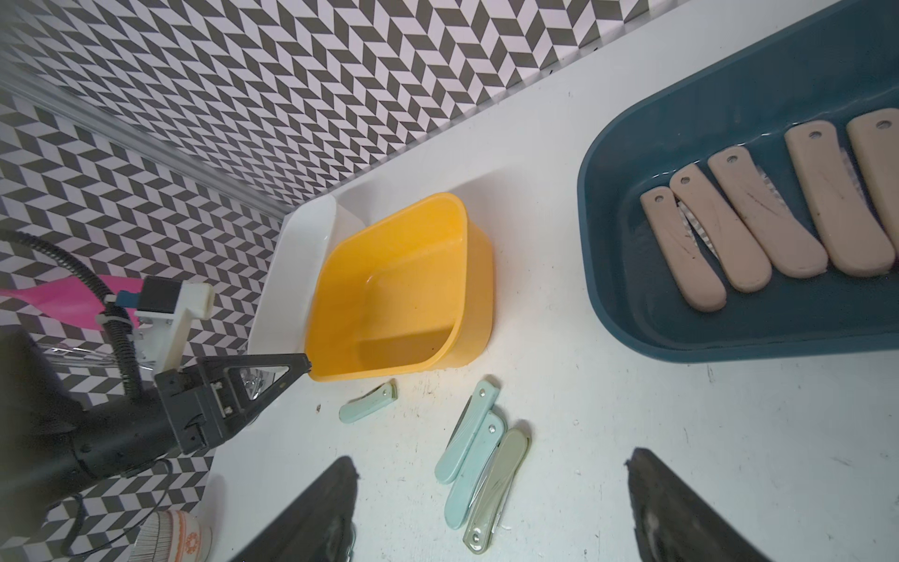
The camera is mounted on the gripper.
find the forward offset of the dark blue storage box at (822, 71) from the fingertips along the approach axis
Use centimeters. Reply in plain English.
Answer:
The remaining forward travel before the fingers are even with the dark blue storage box at (822, 71) is 16.5 cm.
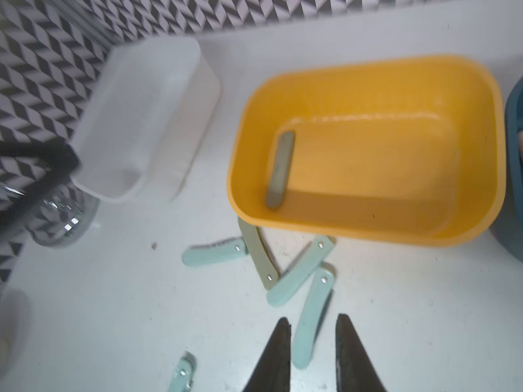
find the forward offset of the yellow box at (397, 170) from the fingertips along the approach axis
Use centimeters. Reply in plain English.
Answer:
The remaining forward travel before the fingers are even with the yellow box is 16.8 cm.
